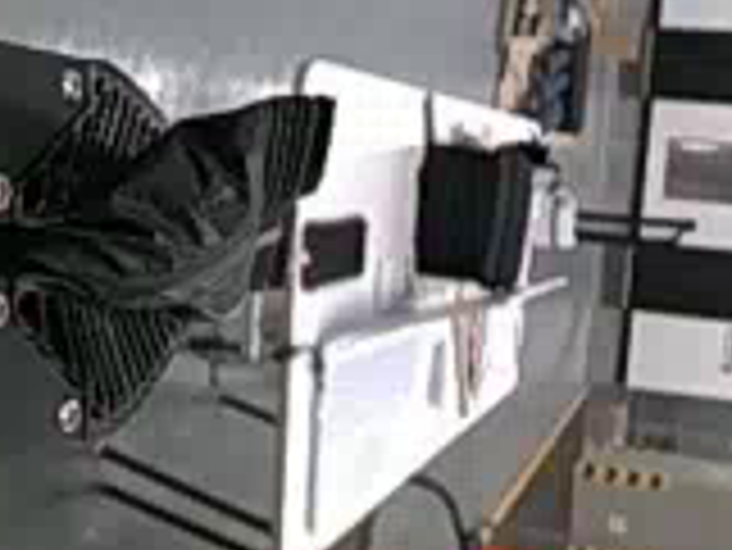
Q1. Does the gap between the lens and pixel (629, 343) exceed 800 centimetres? (Y/N)
A1. Y

Q2. Please tell me the depth of pixel (688, 115) as seen from the camera. Round it. Write numbers in words.
A2. nine hundred forty-seven centimetres

Q3. From this vantage point, how far off is pixel (370, 311)? Round it. Write numbers in words.
A3. one hundred thirty-four centimetres

Q4. Is the separation between pixel (702, 520) and the camera under 2000 centimetres? (Y/N)
A4. Y

Q5. Can you tell how far pixel (243, 429) is from the camera? Round it. Write numbers in words.
A5. two hundred sixty centimetres

